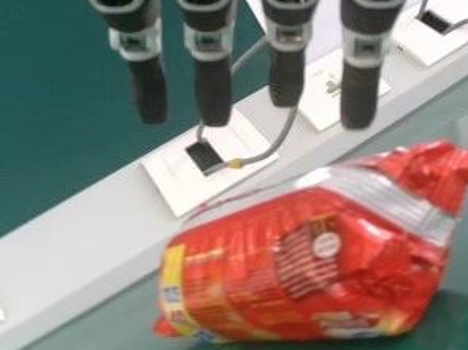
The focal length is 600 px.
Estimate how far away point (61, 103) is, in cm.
58.3
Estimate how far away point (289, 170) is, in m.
0.527
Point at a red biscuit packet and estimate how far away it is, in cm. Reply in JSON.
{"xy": [335, 254], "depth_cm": 16.1}
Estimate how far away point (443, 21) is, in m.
0.612
